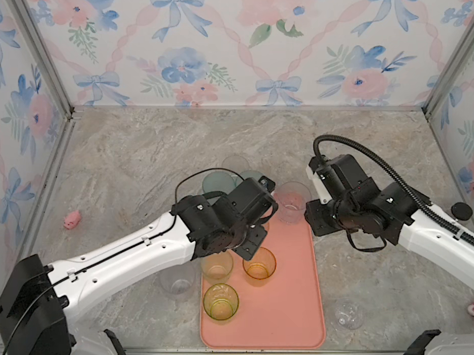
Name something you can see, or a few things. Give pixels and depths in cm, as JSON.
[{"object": "green glass cup", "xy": [221, 302], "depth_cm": 84.6}, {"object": "pink toy pig", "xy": [70, 221], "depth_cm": 95.6}, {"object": "small clear glass", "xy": [349, 315], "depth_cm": 82.4}, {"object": "jar with black lid", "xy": [462, 211], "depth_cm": 89.4}, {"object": "black corrugated cable conduit", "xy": [363, 152], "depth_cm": 56.4}]
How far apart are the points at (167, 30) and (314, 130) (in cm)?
53.9
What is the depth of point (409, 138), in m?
1.18
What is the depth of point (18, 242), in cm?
99.5
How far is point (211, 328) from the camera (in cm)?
81.4
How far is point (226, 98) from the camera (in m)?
1.26
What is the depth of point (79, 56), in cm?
113.1
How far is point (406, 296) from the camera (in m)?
0.87
